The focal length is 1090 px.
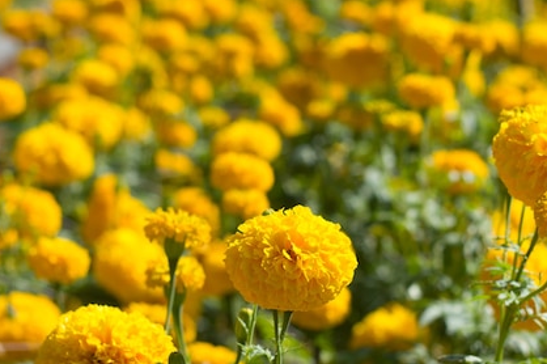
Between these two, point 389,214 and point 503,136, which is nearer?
point 503,136

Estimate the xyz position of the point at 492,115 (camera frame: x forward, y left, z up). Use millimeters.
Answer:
(3468, -703, 212)

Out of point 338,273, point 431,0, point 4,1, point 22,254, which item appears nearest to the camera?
point 338,273

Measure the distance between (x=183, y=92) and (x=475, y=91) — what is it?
110cm

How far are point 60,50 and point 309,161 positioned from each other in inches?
65.4

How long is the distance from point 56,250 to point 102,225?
54cm

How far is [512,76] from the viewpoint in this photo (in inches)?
141

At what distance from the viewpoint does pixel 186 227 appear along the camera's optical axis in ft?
6.06

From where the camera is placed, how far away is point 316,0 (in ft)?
16.8

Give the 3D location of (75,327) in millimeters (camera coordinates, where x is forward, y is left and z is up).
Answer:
(1542, 280, -206)

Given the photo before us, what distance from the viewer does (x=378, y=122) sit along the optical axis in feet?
10.1

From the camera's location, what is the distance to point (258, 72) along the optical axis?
4.37m

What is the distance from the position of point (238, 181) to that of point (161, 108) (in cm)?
116

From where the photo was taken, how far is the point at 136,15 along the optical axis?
4.63 m

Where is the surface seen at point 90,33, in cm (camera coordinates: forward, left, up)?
(433, 73, 59)

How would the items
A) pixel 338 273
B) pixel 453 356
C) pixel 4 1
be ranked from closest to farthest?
pixel 338 273
pixel 453 356
pixel 4 1

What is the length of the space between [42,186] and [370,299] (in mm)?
1115

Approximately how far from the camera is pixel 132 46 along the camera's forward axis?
14.8ft

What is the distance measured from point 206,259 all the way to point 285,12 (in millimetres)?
2330

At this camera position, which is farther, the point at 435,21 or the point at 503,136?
the point at 435,21

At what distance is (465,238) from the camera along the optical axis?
2.74m

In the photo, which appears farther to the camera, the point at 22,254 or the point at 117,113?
the point at 117,113

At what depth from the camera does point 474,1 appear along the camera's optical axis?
13.0 feet
